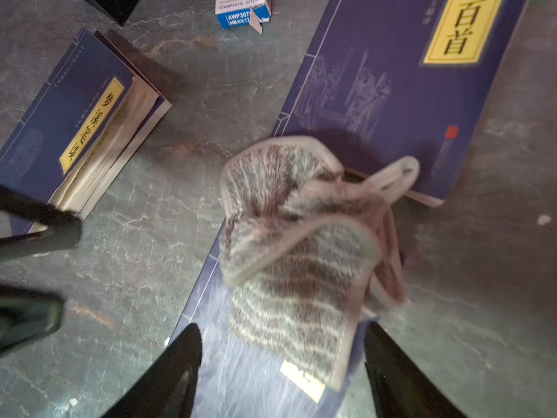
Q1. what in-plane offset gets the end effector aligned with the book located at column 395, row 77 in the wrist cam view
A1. Right: 3.1 in, up: 3.5 in.

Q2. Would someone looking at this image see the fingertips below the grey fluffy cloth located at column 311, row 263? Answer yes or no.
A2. Yes.

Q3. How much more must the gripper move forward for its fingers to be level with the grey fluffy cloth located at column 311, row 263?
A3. 1.8 in.

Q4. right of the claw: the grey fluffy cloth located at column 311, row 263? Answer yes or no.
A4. Yes.

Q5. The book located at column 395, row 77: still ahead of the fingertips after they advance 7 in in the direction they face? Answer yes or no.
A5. No.

